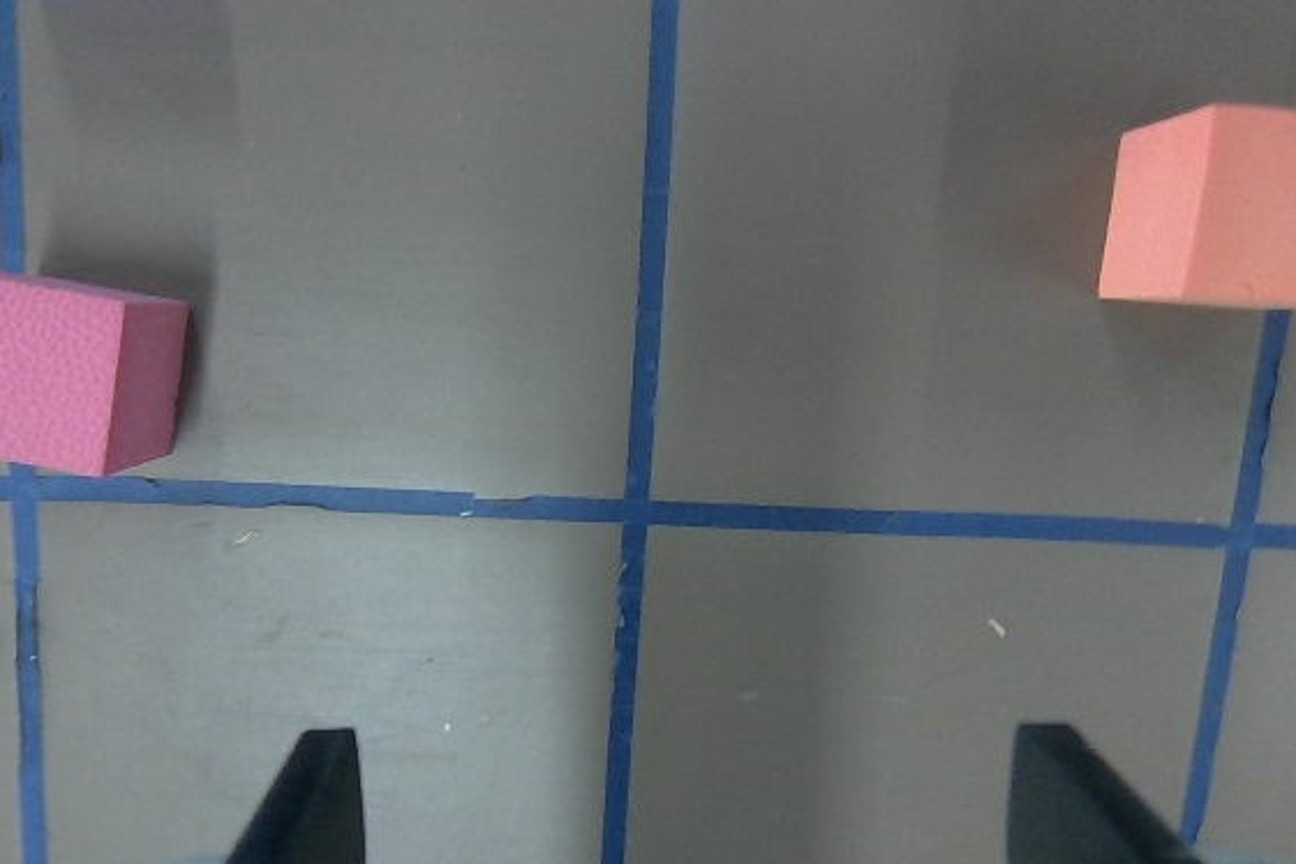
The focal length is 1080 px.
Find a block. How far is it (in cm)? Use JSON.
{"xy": [56, 373], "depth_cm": 35.3}
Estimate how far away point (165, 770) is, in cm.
44.3
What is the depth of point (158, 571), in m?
0.43
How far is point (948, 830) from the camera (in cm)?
45.0
